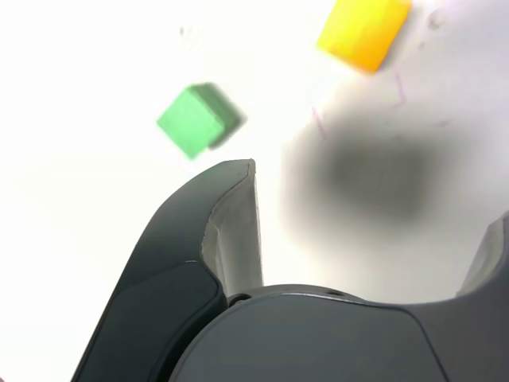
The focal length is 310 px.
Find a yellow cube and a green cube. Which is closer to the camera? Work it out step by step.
Yellow cube: at (359, 32), depth ≈ 17.6 cm
Green cube: at (200, 117), depth ≈ 21.6 cm
Depths: 17.6 < 21.6
Closer to the camera: yellow cube
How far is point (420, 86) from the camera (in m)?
0.22
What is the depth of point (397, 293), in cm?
28.4
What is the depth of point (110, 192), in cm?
30.1
